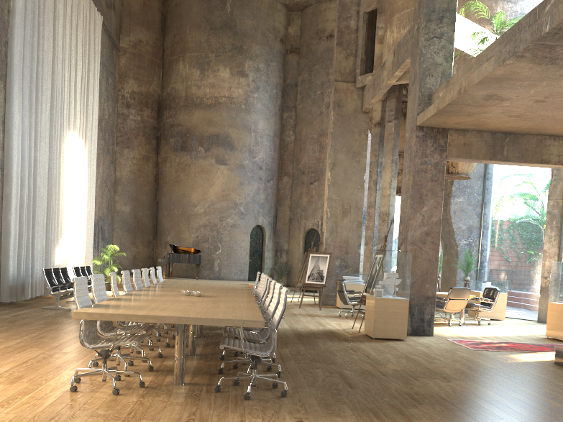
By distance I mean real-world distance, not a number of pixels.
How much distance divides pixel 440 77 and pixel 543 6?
14.0 feet

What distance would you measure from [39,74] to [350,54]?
28.5ft

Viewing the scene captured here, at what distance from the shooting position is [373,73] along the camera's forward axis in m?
18.4

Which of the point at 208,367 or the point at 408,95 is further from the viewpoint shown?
the point at 408,95

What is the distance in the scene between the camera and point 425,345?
1022 centimetres

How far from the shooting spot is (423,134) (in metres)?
11.9

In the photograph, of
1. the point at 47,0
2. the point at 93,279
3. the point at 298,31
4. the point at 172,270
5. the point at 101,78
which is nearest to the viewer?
the point at 93,279

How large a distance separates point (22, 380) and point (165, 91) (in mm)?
21657

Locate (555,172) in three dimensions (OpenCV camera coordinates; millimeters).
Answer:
(7070, -980, 16575)

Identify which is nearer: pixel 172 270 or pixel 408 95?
pixel 408 95

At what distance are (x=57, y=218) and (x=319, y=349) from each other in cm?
991

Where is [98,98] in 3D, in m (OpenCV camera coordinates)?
(-6.08, -3.67, 21.91)

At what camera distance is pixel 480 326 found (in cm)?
1441

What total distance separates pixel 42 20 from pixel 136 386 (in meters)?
11.9

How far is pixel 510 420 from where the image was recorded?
526cm

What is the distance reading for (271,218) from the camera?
26338 mm

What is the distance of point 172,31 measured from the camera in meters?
26.3

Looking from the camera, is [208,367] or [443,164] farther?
[443,164]

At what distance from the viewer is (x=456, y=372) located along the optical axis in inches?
303

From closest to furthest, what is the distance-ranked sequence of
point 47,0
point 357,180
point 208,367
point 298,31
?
point 208,367
point 47,0
point 357,180
point 298,31

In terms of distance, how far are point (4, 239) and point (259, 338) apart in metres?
8.47

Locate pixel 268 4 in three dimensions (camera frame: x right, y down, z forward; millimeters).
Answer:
(-500, -7970, 26233)

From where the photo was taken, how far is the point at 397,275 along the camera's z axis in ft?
90.9
